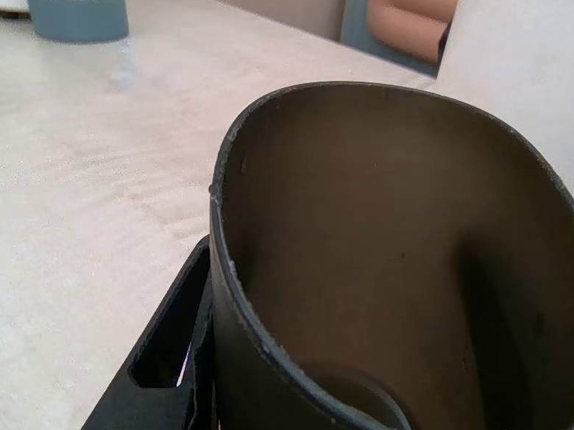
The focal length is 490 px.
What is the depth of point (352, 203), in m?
0.135
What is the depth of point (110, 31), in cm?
71.1
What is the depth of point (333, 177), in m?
0.130
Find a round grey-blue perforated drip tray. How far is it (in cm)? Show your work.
Position in the image: (76, 17)
Endpoints: (32, 18), (126, 18)
Apparent size = 126 - 32 = 94 px
True size: about 13.2 cm
Distance from the camera = focal length * true size / apparent size = 490 * 13.2 / 94 = 68.8 cm
